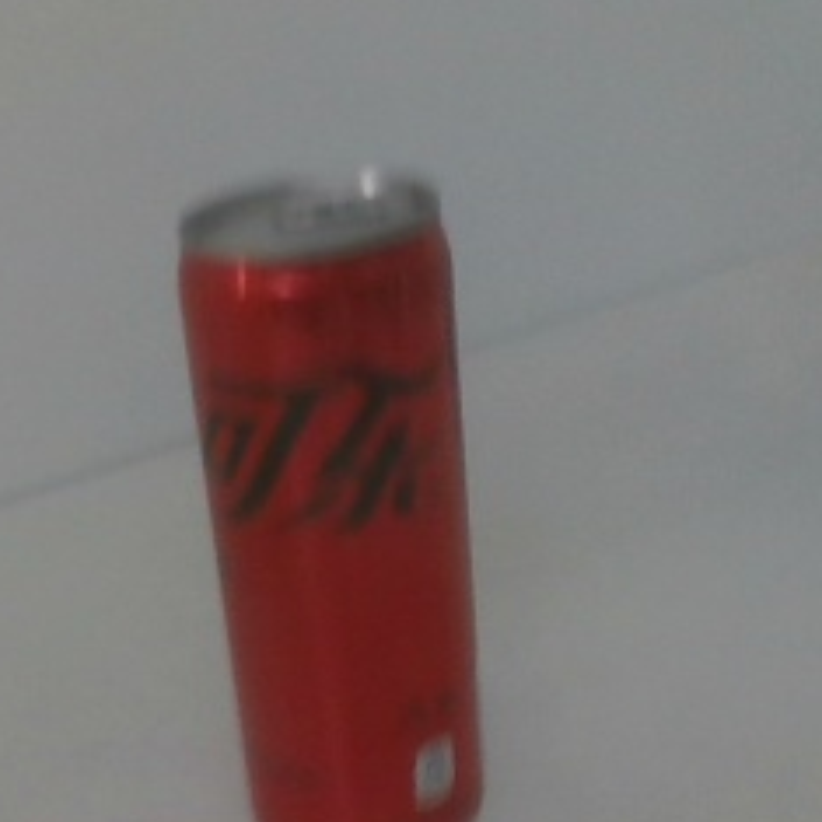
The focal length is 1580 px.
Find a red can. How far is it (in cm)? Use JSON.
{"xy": [316, 264], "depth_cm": 28.5}
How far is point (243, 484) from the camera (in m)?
0.32
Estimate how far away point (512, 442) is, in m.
0.60
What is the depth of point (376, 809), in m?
0.35
